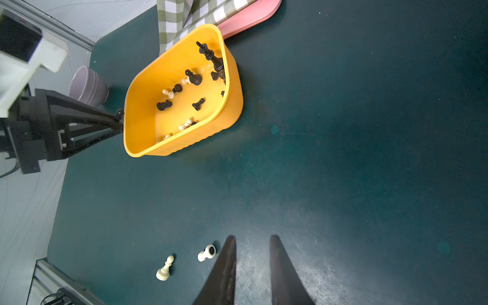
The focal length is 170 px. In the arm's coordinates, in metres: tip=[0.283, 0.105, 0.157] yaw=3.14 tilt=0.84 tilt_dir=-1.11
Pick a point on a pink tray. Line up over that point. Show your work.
Pink tray: pixel (253, 18)
Spot straight below the gripper: (300, 219)
Gap right in the picture ≈ -0.055 m
Gap up in the picture ≈ 0.321 m
Picture right, in the arm's axes = (cos(yaw), sin(yaw)) = (cos(3.14), sin(3.14)) = (-1.000, 0.002)
Picture up, in the arm's axes = (-sin(yaw), cos(yaw)) = (-0.002, -1.000)
Move = gap right × picture right + gap up × picture up = -0.055 × (-1.000, 0.002) + 0.321 × (-0.002, -1.000) = (0.054, -0.321) m
Target = tip + move = (0.283, 0.105) + (0.054, -0.321) = (0.337, -0.216) m
Distance to move = √(0.054² + (-0.321)²) = 0.326 m
Lined up before moving (within 0.02 m)? 0.326 ≥ 0.02, so no
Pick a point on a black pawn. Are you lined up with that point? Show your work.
Black pawn: pixel (195, 77)
Spot straight below the gripper: (300, 219)
Gap right in the picture ≈ -0.180 m
Gap up in the picture ≈ 0.244 m
Picture right, in the arm's axes = (cos(yaw), sin(yaw)) = (cos(3.14), sin(3.14)) = (-1.000, 0.002)
Picture up, in the arm's axes = (-sin(yaw), cos(yaw)) = (-0.002, -1.000)
Move = gap right × picture right + gap up × picture up = -0.180 × (-1.000, 0.002) + 0.244 × (-0.002, -1.000) = (0.180, -0.244) m
Target = tip + move = (0.283, 0.105) + (0.180, -0.244) = (0.463, -0.139) m
Distance to move = √(0.180² + (-0.244)²) = 0.303 m
Lined up (within 0.02 m)? 0.303 ≥ 0.02, so no
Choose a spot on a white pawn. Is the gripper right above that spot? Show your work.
White pawn: pixel (163, 272)
Spot straight below the gripper: (300, 219)
Gap right in the picture ≈ -0.234 m
Gap up in the picture ≈ -0.090 m
Picture right, in the arm's axes = (cos(yaw), sin(yaw)) = (cos(3.14), sin(3.14)) = (-1.000, 0.002)
Picture up, in the arm's axes = (-sin(yaw), cos(yaw)) = (-0.002, -1.000)
Move = gap right × picture right + gap up × picture up = -0.234 × (-1.000, 0.002) + (-0.090) × (-0.002, -1.000) = (0.234, 0.090) m
Target = tip + move = (0.283, 0.105) + (0.234, 0.090) = (0.517, 0.195) m
Distance to move = √(0.234² + 0.090²) = 0.251 m
Lined up (within 0.02 m)? 0.251 ≥ 0.02, so no
